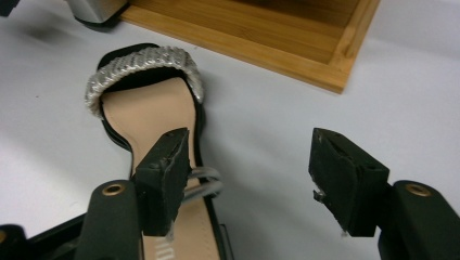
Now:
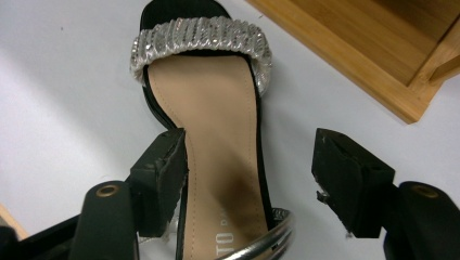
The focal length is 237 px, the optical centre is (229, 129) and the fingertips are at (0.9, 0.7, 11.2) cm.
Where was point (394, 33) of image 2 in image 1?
[306, 30]
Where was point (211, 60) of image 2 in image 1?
[154, 86]
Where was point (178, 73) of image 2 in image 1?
[128, 101]
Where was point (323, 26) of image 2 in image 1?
[246, 40]
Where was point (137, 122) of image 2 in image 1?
[101, 152]
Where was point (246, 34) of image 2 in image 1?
[167, 52]
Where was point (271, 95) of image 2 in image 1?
[212, 102]
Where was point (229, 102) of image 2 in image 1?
[172, 112]
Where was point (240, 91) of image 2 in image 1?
[181, 102]
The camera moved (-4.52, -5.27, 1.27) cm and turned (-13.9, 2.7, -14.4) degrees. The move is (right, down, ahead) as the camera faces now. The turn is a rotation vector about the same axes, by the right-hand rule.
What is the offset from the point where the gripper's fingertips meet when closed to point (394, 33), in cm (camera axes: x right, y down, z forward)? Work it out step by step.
In image 1: (306, 30)
Lens distortion: small
Corrected for the turn = (306, 30) rotated by (13.9, -2.7, 14.4) degrees = (336, -18)
Parallax in x = 336 - 394 = -58 px
Pixels from centre = 336 - 229 = 107 px
Depth = (focal length × move right - pixels from centre × move ahead) / parallax = (237 × (-4.52) - 107 × 1.27) / (-58) = (-1071.24 - 135.89) / (-58) = -1207.13 / (-58) = 20.8 cm
Right of the camera ≈ 14.6 cm
Down from the camera ≈ -8.7 cm
From the fingertips = (right, down, depth) - fingertips = (14.6, -8.7, 20.8) - (0.9, 0.7, 11.2) = (13.7, -9.4, 9.6) cm
Between the fingers? no
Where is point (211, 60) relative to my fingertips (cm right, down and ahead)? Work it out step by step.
In image 1: (154, 86)
Lens distortion: small
Corrected for the turn = (154, 86) rotated by (13.9, -2.7, 14.4) degrees = (156, 0)
Parallax in y = 0 - 60 = -60 px
Pixels from centre = 0 - 129 = -129 px
Depth = (focal length × move down - pixels from centre × move ahead) / parallax = (237 × (-5.27) - (-129) × 1.27) / (-60) = (-1248.99 - (-163.83)) / (-60) = -1085.16 / (-60) = 18.1 cm
Right of the camera = (x - centre x) × depth / focal length = (211 - 229) × 18.1 / 237 = -1.4 cm
Down from the camera = (y - centre y) × depth / focal length = (60 - 129) × 18.1 / 237 = -5.3 cm
From the fingertips = (right, down, depth) - fingertips = (-1.4, -5.3, 18.1) - (0.9, 0.7, 11.2) = (-2.3, -6.0, 6.9) cm
Between the fingers? no
